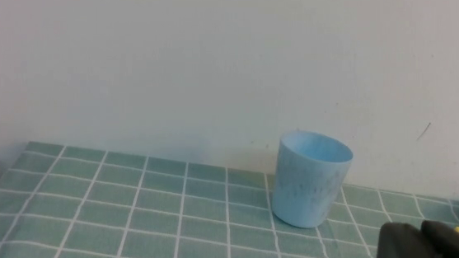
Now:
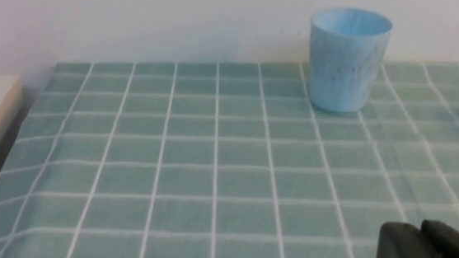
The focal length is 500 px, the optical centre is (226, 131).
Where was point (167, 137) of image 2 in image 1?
[130, 229]
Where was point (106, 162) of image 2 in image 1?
[65, 248]
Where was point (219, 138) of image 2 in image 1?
[181, 237]
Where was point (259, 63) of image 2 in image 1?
[226, 168]
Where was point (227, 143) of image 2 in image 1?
[189, 242]
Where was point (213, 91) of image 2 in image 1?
[180, 189]
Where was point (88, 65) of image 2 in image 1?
[60, 147]
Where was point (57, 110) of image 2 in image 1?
[22, 188]
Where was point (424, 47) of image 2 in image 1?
[380, 175]
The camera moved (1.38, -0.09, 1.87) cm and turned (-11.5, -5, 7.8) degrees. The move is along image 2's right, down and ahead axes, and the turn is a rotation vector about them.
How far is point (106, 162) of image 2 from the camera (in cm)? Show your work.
Same point in image 1: (65, 248)
Lens distortion: small
With the camera's turn undone = (65, 248) rotated by (11.5, 5, -7.8) degrees = (126, 161)
Parallax in x = 126 - 106 = 20 px
Pixels from centre = 126 - 226 = -100 px
Depth = (focal length * move right - pixels from centre * move ahead) / parallax = (500 * 1.38 - (-100) * 1.87) / 20 = (690 - (-187)) / 20 = 877 / 20 = 43.9 cm
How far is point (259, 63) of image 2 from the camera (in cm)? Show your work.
Same point in image 1: (226, 168)
Lens distortion: small
With the camera's turn undone = (226, 168) rotated by (11.5, 5, -7.8) degrees = (268, 64)
Parallax in x = 268 - 259 = 9 px, too small to triangulate
Estimated depth: about 60.7 cm
